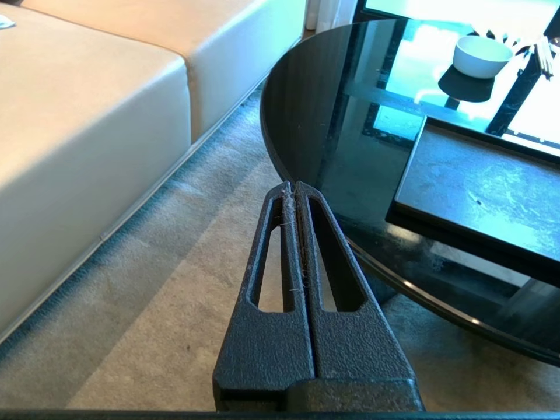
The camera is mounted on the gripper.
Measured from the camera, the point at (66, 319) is 83.8 centimetres away.
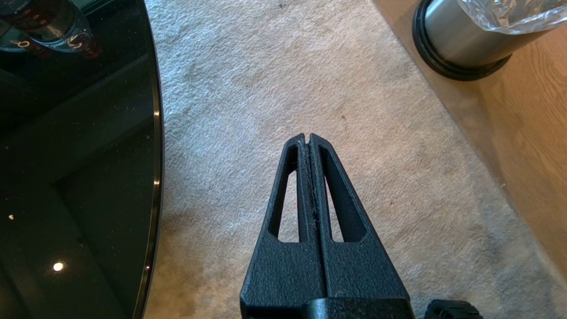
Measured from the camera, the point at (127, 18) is 24.0 centimetres away.
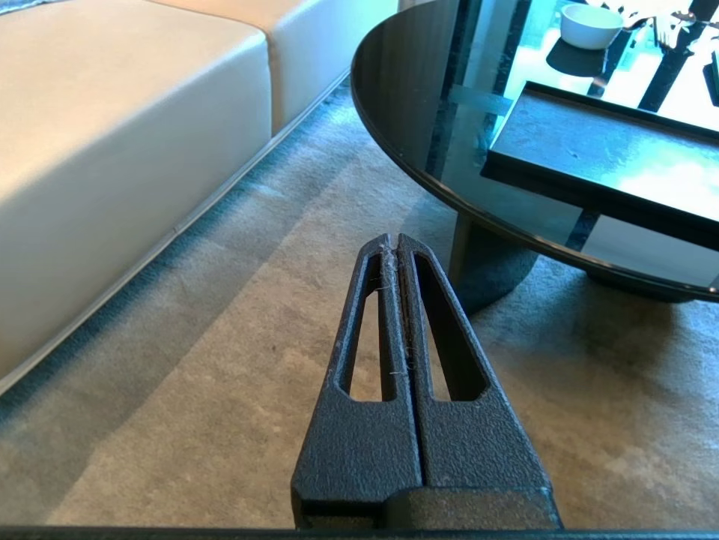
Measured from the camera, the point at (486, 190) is 64.1 centimetres away.
